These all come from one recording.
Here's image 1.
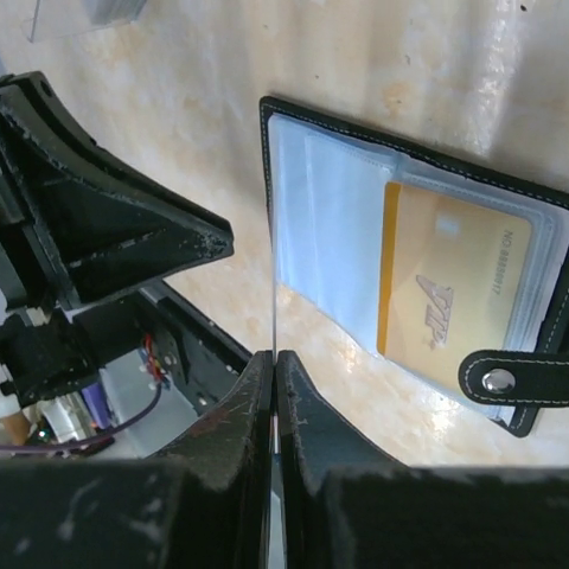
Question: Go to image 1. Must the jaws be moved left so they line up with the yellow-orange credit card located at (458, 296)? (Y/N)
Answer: N.

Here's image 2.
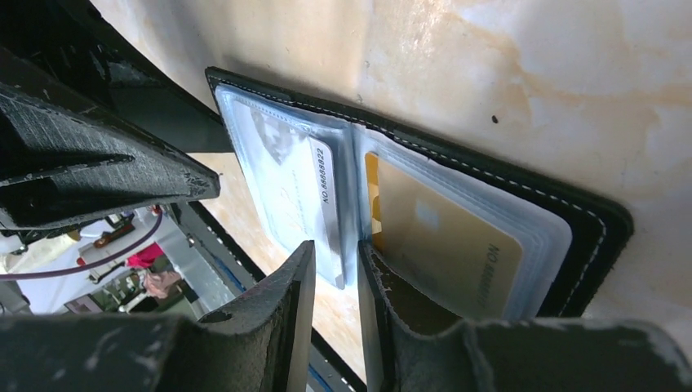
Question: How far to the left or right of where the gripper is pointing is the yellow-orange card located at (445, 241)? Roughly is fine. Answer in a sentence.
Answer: For the fingers to line up with the yellow-orange card located at (445, 241), the hand should shift 3 centimeters right.

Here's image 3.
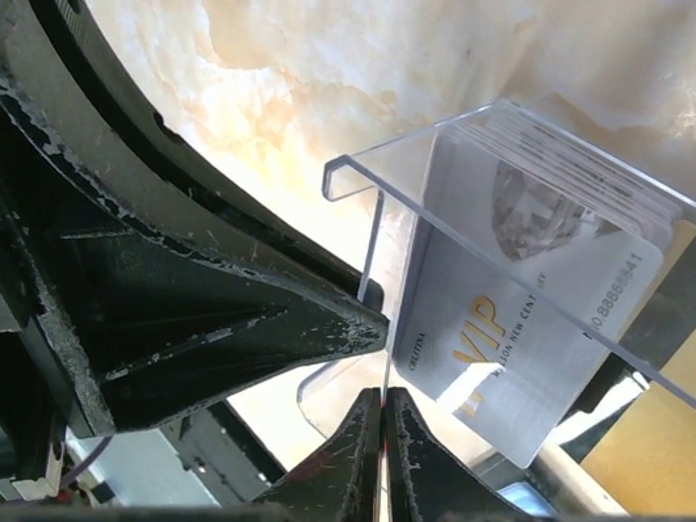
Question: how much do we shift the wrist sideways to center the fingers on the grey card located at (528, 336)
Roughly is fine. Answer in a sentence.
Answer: The lateral move that lines the hand up with the grey card located at (528, 336) is 4 centimeters right.

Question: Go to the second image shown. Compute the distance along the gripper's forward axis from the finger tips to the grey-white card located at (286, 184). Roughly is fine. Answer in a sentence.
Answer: The approach depth from the fingertips to the grey-white card located at (286, 184) is about 2 centimeters.

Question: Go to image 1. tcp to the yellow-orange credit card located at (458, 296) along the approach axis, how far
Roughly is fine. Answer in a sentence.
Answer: The along-axis distance from the fingertips to the yellow-orange credit card located at (458, 296) works out to 4 centimeters.

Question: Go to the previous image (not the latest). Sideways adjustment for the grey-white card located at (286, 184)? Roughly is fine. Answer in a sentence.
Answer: The side offset from the fingertips to the grey-white card located at (286, 184) works out to 2 centimeters left.

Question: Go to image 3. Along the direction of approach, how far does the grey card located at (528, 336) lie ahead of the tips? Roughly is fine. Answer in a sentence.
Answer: Along where the gripper points, the separation between its tips and the grey card located at (528, 336) is 1 centimeter.

